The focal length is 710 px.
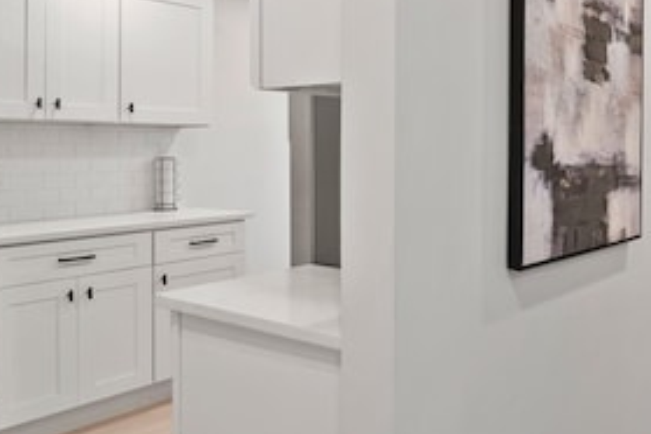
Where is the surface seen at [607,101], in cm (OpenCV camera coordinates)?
(82, -33, 195)

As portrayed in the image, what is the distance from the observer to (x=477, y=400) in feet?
5.27

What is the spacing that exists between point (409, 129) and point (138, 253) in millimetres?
2677

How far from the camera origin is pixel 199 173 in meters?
4.97

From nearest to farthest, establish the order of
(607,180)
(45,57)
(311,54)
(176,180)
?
1. (311,54)
2. (607,180)
3. (45,57)
4. (176,180)

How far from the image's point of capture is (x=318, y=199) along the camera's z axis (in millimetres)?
2153

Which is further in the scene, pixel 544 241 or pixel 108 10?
pixel 108 10

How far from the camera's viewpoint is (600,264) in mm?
2055

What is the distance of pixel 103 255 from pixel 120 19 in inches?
49.4

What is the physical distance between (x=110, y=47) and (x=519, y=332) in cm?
300

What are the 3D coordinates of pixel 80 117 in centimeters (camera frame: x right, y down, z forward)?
(-119, -52, 393)

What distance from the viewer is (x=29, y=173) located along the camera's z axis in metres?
4.09

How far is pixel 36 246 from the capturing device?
3.47m

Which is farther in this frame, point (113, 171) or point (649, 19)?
point (113, 171)

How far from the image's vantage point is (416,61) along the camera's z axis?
1376 millimetres

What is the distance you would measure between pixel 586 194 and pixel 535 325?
15.5 inches

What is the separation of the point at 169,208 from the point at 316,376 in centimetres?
314

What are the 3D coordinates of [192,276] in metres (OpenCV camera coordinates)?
(-0.65, 0.29, 4.05)

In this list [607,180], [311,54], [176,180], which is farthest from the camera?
[176,180]

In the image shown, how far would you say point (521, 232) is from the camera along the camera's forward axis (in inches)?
64.6

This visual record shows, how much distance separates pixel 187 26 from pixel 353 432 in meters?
3.31

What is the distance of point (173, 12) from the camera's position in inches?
166
